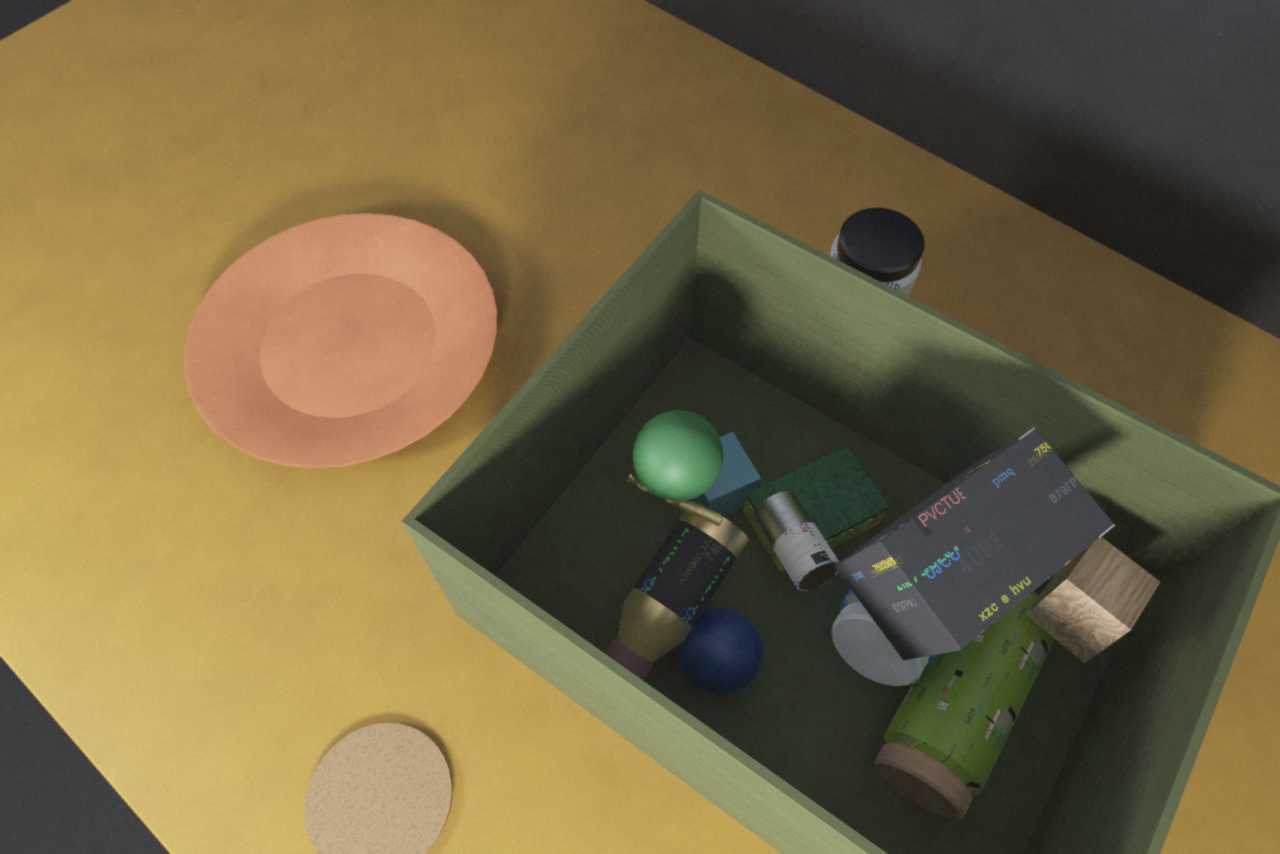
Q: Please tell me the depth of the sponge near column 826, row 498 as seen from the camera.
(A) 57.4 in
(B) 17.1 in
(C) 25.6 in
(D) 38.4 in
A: C
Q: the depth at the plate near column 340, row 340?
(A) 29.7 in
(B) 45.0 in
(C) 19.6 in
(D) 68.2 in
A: A
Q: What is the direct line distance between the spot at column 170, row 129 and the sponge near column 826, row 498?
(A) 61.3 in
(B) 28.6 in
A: B
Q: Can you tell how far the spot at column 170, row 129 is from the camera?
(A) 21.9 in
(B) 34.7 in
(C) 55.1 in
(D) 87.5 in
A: B
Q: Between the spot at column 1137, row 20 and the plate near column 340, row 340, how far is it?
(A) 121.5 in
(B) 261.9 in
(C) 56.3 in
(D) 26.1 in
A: D
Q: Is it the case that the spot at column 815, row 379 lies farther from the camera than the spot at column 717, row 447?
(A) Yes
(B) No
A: A
